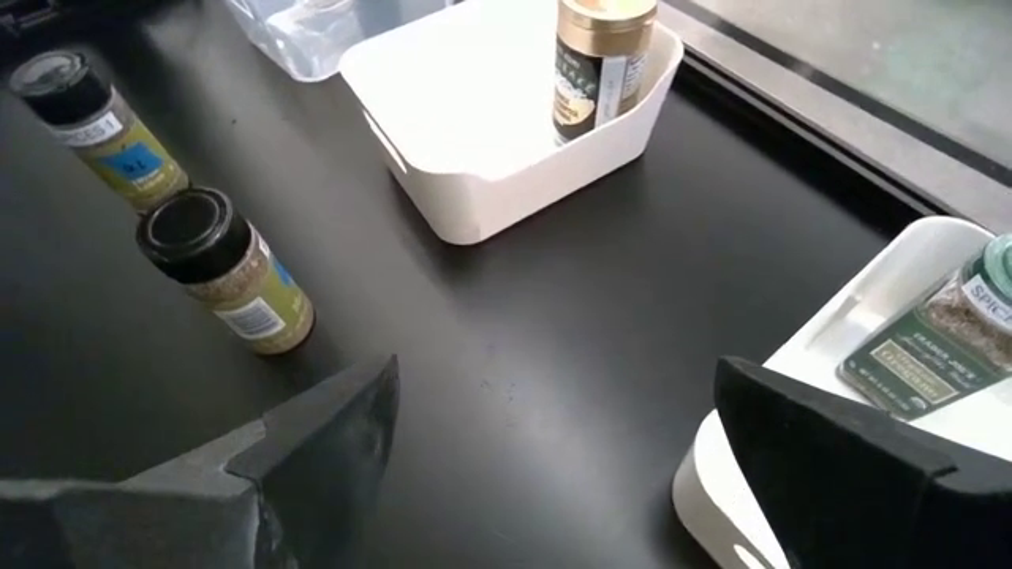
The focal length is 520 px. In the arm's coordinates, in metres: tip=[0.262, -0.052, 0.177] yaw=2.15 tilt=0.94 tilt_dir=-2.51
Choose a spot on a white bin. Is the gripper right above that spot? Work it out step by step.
White bin: at (451, 78)
Spot straight below the gripper: (561, 521)
Offset right in the picture ≈ -0.070 m
Offset up in the picture ≈ 0.298 m
Picture right, in the arm's axes = (cos(yaw), sin(yaw)) = (cos(2.15), sin(2.15)) = (-0.547, 0.837)
Picture up, in the arm's axes = (-sin(yaw), cos(yaw)) = (-0.837, -0.547)
Move = offset right · picture right + offset up · picture up = -0.070 · (-0.547, 0.837) + 0.298 · (-0.837, -0.547) = (-0.211, -0.222) m
Goal = tip + move = (0.262, -0.052) + (-0.211, -0.222) = (0.051, -0.274) m
Length of the move = √((-0.211)² + (-0.222)²) = 0.306 m
Lined up (within 0.02 m)? 0.306 ≥ 0.02, so no
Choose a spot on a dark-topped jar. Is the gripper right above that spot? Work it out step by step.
Dark-topped jar: at (201, 244)
Spot straight below the gripper: (561, 521)
Offset right in the picture ≈ -0.158 m
Offset up in the picture ≈ 0.098 m
Picture right, in the arm's axes = (cos(yaw), sin(yaw)) = (cos(2.15), sin(2.15)) = (-0.547, 0.837)
Picture up, in the arm's axes = (-sin(yaw), cos(yaw)) = (-0.837, -0.547)
Move = offset right · picture right + offset up · picture up = -0.158 · (-0.547, 0.837) + 0.098 · (-0.837, -0.547) = (0.004, -0.186) m
Goal = tip + move = (0.262, -0.052) + (0.004, -0.186) = (0.266, -0.238) m
Length of the move = √(0.004² + (-0.186)²) = 0.186 m
Lined up (within 0.02 m)? 0.186 ≥ 0.02, so no
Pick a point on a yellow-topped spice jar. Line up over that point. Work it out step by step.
Yellow-topped spice jar: at (603, 41)
Spot straight below the gripper: (561, 521)
Offset right in the picture ≈ 0.034 m
Offset up in the picture ≈ 0.240 m
Picture right, in the arm's axes = (cos(yaw), sin(yaw)) = (cos(2.15), sin(2.15)) = (-0.547, 0.837)
Picture up, in the arm's axes = (-sin(yaw), cos(yaw)) = (-0.837, -0.547)
Move = offset right · picture right + offset up · picture up = 0.034 · (-0.547, 0.837) + 0.240 · (-0.837, -0.547) = (-0.219, -0.103) m
Goal = tip + move = (0.262, -0.052) + (-0.219, -0.103) = (0.043, -0.155) m
Length of the move = √((-0.219)² + (-0.103)²) = 0.242 m
Lined up before the move (within 0.02 m)? 0.242 ≥ 0.02, so no
